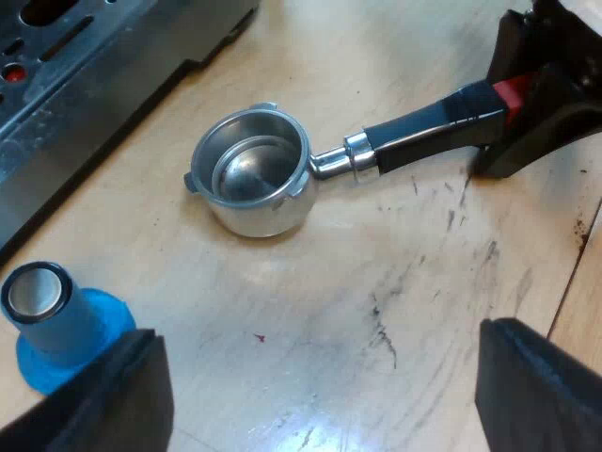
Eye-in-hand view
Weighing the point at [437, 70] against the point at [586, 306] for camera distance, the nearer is the point at [586, 306].
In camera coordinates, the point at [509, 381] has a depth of 4 inches.
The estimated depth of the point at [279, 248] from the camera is 12 inches.
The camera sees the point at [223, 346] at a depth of 11 inches.
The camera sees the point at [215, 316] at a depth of 11 inches.
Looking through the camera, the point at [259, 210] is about 10 inches away.
